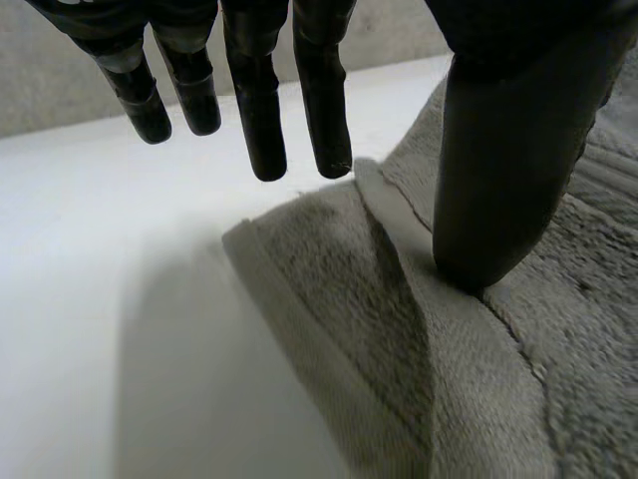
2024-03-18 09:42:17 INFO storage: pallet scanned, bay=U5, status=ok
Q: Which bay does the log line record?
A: The log line records bay U5.
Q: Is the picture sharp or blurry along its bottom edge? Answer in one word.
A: Blurry
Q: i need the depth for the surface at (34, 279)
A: About 293 mm
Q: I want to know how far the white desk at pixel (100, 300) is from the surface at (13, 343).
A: About 55 mm
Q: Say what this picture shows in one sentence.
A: A black robotic hand is reaching over a greyish towel on a white surface.
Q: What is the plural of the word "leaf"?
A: The plural of "leaf" is "leaves".
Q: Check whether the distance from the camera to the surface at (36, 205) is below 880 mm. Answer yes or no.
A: Yes
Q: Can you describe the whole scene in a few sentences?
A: A black robotic hand comes in from the top, with its thick thumb against a folded, greyish towel on the right. The towel rests on a smooth white surface, which has a soft shadow on it. Behind the surface is a plain grey-brown area.
